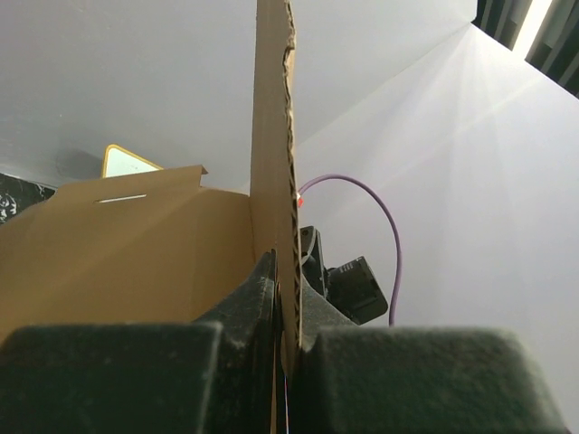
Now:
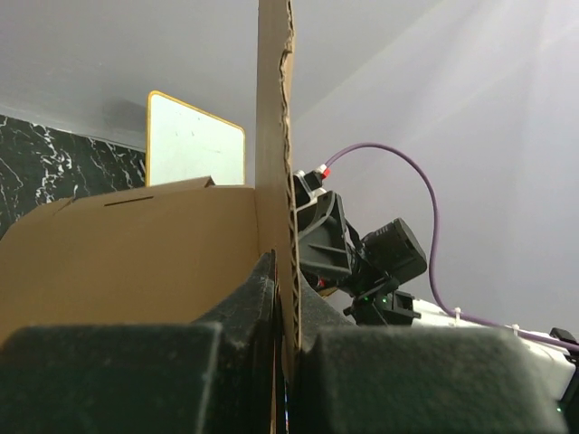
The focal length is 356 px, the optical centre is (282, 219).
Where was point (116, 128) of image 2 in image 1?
[68, 177]
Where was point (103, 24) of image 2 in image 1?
[70, 81]
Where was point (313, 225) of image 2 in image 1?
hidden
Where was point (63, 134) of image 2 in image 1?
[11, 179]
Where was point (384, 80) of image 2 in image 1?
[329, 150]
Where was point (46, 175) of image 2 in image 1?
out of view
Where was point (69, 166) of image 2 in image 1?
[13, 211]
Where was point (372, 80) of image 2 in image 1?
[318, 150]
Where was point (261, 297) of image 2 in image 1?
on the gripper
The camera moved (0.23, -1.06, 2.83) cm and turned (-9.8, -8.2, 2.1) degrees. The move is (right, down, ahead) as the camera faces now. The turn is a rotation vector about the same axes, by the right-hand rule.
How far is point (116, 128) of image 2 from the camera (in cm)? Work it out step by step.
In image 1: (68, 177)
Lens distortion: small
With the camera's turn undone = (68, 177) rotated by (9.8, 8.2, -2.1) degrees = (124, 125)
Disparity in x = 124 - 116 = 8 px, too small to triangulate
Estimated depth ≈ 67.5 cm
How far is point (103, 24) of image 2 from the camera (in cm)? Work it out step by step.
In image 1: (70, 81)
Lens distortion: small
With the camera's turn undone = (70, 81) rotated by (9.8, 8.2, -2.1) degrees = (114, 26)
Disparity in x = 114 - 103 = 11 px
Pixels from centre = 114 - 282 = -168 px
Depth = (focal length · move right - pixels from centre · move ahead) / disparity = (356 · 0.23 - (-168) · 2.83) / 11 = (81.88 - (-475.44)) / 11 = 557.32 / 11 = 50.7 cm
